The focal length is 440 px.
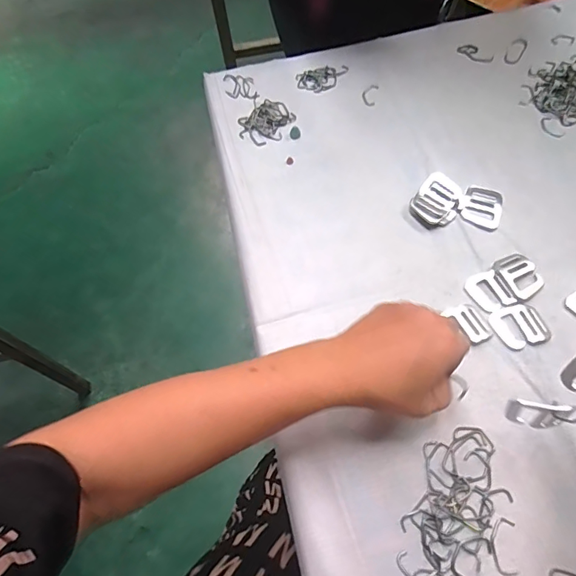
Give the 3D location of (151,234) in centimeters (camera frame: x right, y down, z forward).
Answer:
(-47.5, -18.4, 153.7)

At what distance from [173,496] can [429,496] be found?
3.194 feet

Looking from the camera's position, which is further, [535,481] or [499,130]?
[499,130]

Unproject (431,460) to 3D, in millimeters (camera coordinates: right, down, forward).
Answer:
(118, 142, 365)

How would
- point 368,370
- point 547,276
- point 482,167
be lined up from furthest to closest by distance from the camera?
point 482,167 > point 547,276 > point 368,370

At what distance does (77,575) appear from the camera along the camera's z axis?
1058mm

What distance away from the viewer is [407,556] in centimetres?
33.6

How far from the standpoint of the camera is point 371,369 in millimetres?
301

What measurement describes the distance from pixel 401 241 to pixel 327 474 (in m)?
0.244

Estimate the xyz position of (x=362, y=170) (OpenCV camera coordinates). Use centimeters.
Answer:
(8.7, -13.8, 51.9)

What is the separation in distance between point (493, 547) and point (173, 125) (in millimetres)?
1941

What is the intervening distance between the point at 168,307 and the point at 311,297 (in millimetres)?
1027

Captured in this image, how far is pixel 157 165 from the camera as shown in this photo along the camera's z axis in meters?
1.840

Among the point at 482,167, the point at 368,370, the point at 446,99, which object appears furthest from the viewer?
the point at 446,99

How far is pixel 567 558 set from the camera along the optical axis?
1.080 ft

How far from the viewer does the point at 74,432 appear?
28.5 cm

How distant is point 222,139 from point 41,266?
1.216m

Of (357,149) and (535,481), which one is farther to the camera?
(357,149)

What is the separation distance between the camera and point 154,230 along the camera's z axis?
1556 millimetres

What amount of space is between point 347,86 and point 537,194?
27.9cm

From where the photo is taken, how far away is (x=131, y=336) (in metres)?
1.374

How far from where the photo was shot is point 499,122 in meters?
0.538

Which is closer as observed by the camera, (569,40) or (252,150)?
(252,150)
